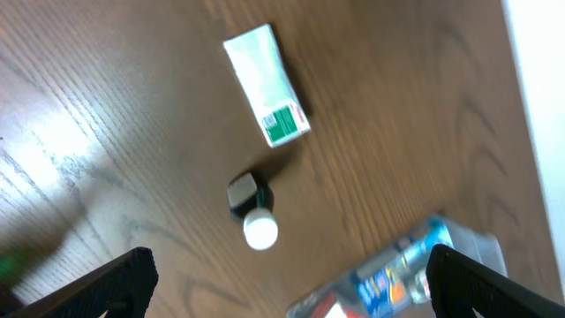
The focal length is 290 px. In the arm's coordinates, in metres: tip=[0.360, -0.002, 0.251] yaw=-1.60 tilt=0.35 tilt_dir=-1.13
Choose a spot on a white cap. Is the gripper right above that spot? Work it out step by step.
White cap: at (259, 223)
Going straight down, the gripper lands at: (215, 124)
Offset right in the picture ≈ 0.026 m
Offset up in the picture ≈ -0.074 m
Picture right, in the arm's axes = (cos(yaw), sin(yaw)) = (cos(-1.60), sin(-1.60)) = (-0.029, -1.000)
Picture up, in the arm's axes = (-sin(yaw), cos(yaw)) = (1.000, -0.029)
Move = offset right * picture right + offset up * picture up = 0.026 * (-0.029, -1.000) + (-0.074) * (1.000, -0.029) = (-0.075, -0.024) m
Target = tip + move = (0.360, -0.002) + (-0.075, -0.024) = (0.285, -0.026) m
Length of the move = sqrt((-0.075)^2 + (-0.024)^2) = 0.079 m
Lined up (within 0.02 m)? 0.079 >= 0.02, so no
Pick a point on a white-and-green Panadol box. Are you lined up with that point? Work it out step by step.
White-and-green Panadol box: at (252, 48)
Going straight down, the gripper lands at: (215, 124)
Offset right in the picture ≈ 0.040 m
Offset up in the picture ≈ 0.082 m
Picture right, in the arm's axes = (cos(yaw), sin(yaw)) = (cos(-1.60), sin(-1.60)) = (-0.029, -1.000)
Picture up, in the arm's axes = (-sin(yaw), cos(yaw)) = (1.000, -0.029)
Move = offset right * picture right + offset up * picture up = 0.040 * (-0.029, -1.000) + 0.082 * (1.000, -0.029) = (0.081, -0.042) m
Target = tip + move = (0.360, -0.002) + (0.081, -0.042) = (0.441, -0.044) m
Length of the move = sqrt(0.081^2 + (-0.042)^2) = 0.091 m
Lined up (within 0.02 m)? 0.091 >= 0.02, so no
